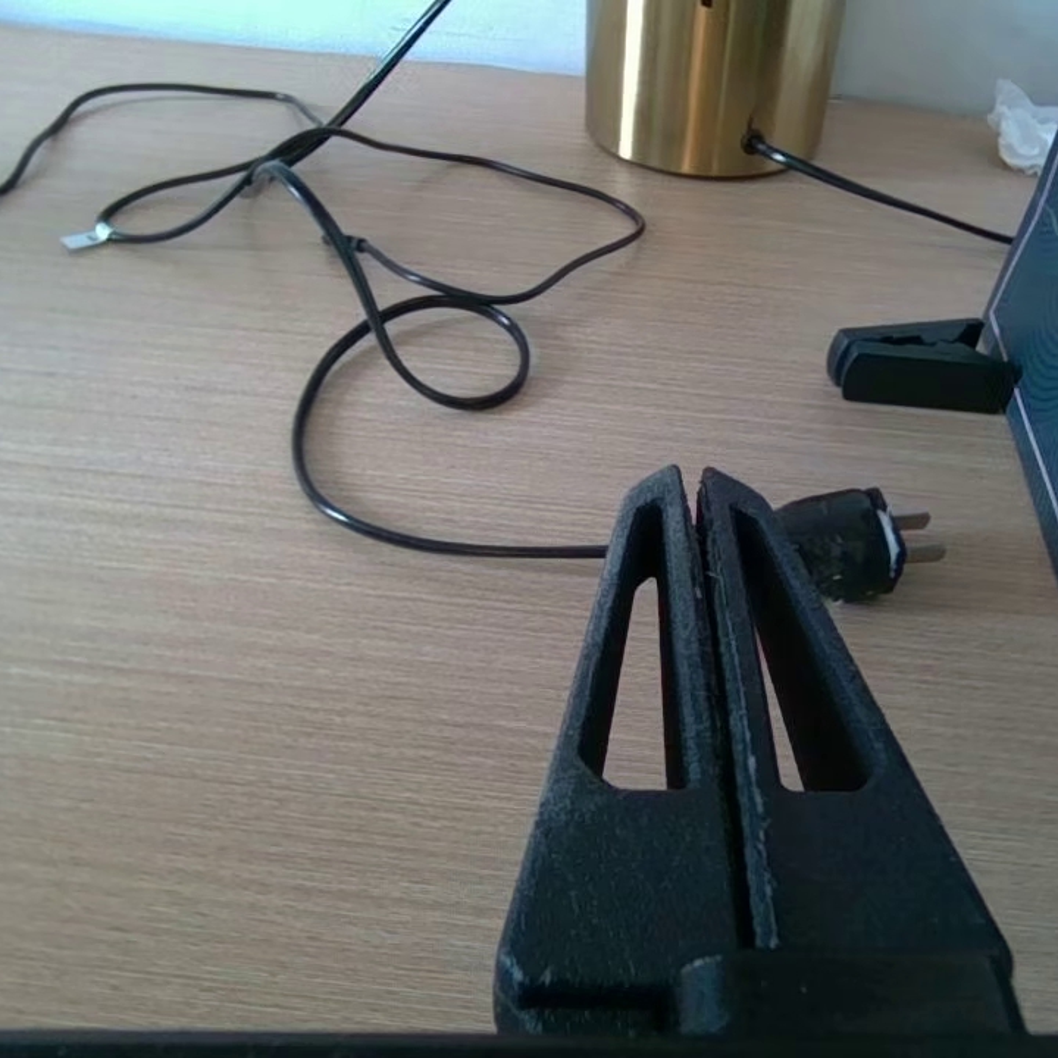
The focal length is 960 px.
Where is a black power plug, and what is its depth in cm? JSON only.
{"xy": [839, 523], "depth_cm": 26.6}
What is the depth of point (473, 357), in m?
0.35
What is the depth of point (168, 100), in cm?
48.6
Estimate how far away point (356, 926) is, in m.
0.20
